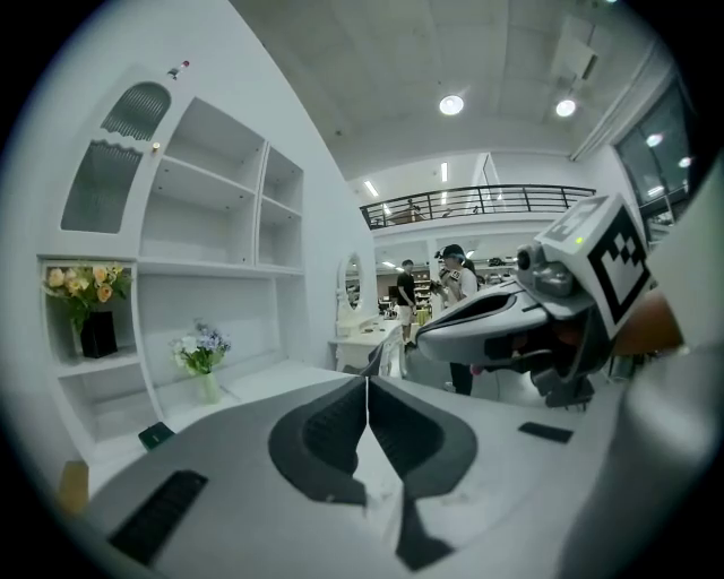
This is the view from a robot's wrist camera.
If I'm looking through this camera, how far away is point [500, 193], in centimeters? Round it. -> Around 337 centimeters
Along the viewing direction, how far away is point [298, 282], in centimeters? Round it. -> Around 89 centimeters
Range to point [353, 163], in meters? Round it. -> Around 4.45 meters
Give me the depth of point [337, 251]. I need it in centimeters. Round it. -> Around 167 centimeters
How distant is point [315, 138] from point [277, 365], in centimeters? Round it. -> Around 201 centimeters
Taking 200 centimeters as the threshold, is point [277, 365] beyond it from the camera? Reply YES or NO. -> NO
